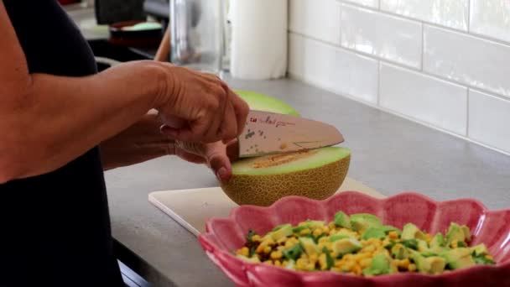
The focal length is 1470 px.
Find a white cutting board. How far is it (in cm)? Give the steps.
Pixel: (215, 204)
Edges: (153, 204), (383, 195)
Span in pixels = sqrt((383 - 153)**2 + (204 - 195)**2) = 230 px
True span ~ 28.6 cm
Distance from the camera = focal length * true span / span in pixels = 1470 * 28.6 / 230 = 182.8 cm
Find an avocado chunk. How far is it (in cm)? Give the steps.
Pixel: (458, 258)
Edges: (440, 255), (474, 260)
Span in pixels = sqrt((474 - 440)**2 + (260 - 255)**2) = 34 px
True span ~ 3.4 cm
Distance from the camera = focal length * true span / span in pixels = 1470 * 3.4 / 34 = 147.0 cm
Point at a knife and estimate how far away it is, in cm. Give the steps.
Pixel: (283, 134)
Edges: (237, 138), (340, 133)
Span in pixels = sqrt((340 - 237)**2 + (138 - 133)**2) = 103 px
True span ~ 12.9 cm
Distance from the camera = focal length * true span / span in pixels = 1470 * 12.9 / 103 = 184.1 cm
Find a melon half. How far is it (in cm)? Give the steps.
Pixel: (286, 168)
Edges: (232, 163), (346, 171)
Span in pixels = sqrt((346 - 232)**2 + (171 - 163)**2) = 114 px
True span ~ 13.9 cm
Distance from the camera = focal length * true span / span in pixels = 1470 * 13.9 / 114 = 179.2 cm
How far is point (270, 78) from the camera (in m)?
2.513
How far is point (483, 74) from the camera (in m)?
2.027
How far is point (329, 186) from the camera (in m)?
1.796
